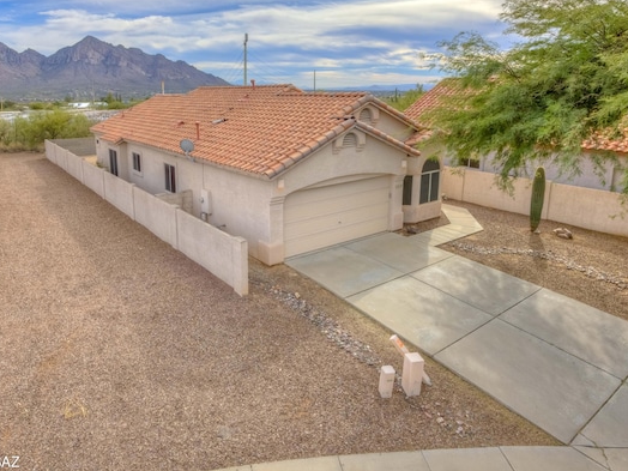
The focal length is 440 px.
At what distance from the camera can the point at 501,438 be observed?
21.0 ft

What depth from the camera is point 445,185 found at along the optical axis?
21061 mm

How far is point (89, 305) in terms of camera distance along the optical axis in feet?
31.6

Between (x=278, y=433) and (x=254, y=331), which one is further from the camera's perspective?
(x=254, y=331)

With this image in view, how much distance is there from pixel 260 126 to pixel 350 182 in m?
3.59

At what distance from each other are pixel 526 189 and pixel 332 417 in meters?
15.2

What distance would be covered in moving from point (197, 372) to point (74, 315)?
351 cm

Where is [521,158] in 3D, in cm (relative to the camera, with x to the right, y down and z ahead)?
(499, -185, 1086)

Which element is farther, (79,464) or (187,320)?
(187,320)

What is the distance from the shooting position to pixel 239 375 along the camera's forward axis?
7.45 m

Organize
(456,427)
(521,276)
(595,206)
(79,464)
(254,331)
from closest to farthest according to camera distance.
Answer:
(79,464)
(456,427)
(254,331)
(521,276)
(595,206)

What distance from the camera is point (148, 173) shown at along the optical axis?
62.5 ft

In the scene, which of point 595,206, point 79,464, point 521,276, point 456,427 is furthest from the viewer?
point 595,206

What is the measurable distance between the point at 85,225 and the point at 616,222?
18.6 m

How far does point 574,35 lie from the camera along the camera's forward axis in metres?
9.77

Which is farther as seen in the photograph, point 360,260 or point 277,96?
point 277,96

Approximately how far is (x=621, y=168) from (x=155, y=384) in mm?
9174

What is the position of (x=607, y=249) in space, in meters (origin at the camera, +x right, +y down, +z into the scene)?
(9.33, 0.45, 14.55)

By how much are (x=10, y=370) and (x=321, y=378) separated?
5.19m

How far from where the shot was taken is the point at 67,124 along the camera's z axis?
35.0m

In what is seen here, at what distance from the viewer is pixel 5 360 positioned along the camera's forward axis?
7536 millimetres

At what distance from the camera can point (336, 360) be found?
26.3 ft

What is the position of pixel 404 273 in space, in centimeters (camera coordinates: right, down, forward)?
(240, 102, 1197)
